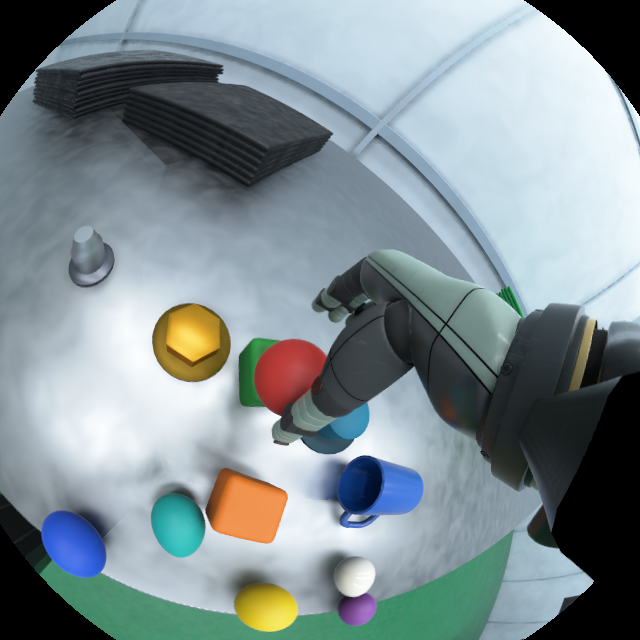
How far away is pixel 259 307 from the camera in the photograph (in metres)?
0.31

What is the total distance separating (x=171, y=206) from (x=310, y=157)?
0.61 m

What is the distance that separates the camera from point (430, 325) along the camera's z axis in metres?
0.07

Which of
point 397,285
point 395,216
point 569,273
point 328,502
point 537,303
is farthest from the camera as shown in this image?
point 537,303

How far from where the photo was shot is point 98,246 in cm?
16.3

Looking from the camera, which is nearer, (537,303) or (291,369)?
(291,369)

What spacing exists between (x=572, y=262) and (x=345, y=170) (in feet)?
6.36

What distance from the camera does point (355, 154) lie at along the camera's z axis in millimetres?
1077

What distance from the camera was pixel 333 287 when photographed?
0.630 ft

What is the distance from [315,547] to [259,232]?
490mm

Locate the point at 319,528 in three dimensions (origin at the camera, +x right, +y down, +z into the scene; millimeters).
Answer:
(-1, 265, 205)

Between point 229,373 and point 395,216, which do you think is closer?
point 229,373

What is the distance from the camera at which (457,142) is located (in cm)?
85.0

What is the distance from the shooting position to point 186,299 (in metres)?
0.25

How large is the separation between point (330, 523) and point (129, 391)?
0.945ft

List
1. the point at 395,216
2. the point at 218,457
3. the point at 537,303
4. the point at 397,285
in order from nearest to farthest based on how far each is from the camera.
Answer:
the point at 397,285, the point at 218,457, the point at 395,216, the point at 537,303

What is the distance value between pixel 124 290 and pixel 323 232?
406 millimetres

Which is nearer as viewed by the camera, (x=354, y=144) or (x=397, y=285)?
(x=397, y=285)

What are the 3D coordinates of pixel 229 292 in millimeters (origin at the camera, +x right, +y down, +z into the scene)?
(-122, -37, 291)

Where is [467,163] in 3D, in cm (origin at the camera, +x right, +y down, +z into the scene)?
(86.5, -91.8, 92.0)

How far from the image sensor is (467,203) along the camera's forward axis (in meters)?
1.10

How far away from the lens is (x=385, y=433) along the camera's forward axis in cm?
33.5

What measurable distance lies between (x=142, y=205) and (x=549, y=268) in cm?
228.9
